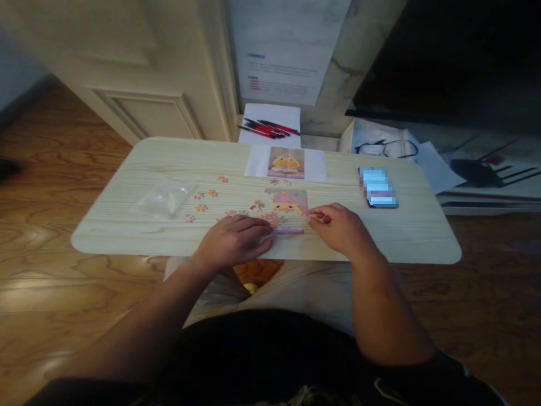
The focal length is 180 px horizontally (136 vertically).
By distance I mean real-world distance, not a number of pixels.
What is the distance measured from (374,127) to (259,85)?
528 mm

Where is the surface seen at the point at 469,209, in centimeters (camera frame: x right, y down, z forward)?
(122.8, 5.6, 99.7)

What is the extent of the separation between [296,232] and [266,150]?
1.186 ft

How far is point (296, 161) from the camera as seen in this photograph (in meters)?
0.480

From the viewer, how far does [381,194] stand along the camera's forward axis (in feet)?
1.347

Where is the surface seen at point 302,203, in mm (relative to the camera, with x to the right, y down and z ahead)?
(77, 2, 413)

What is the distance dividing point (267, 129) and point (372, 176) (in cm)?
41.1

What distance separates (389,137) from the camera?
74.6 centimetres

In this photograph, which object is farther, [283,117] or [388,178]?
[283,117]

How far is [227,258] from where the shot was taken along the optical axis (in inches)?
11.19

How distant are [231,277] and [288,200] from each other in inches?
12.67

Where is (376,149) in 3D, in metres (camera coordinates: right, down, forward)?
(0.443, -0.299, 0.710)

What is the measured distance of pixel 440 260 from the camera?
351 mm

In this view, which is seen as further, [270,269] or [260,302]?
[270,269]

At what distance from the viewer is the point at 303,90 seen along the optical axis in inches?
25.82

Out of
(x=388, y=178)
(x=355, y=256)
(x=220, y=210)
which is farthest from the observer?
(x=388, y=178)

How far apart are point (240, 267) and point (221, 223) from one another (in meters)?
0.827

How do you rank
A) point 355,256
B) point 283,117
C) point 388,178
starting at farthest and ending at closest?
1. point 283,117
2. point 388,178
3. point 355,256

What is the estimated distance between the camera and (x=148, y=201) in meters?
0.394

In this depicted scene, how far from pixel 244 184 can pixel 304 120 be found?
585 mm

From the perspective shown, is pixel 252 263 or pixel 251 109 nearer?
pixel 251 109

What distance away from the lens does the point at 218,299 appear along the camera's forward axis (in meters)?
0.428

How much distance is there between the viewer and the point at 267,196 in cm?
41.8
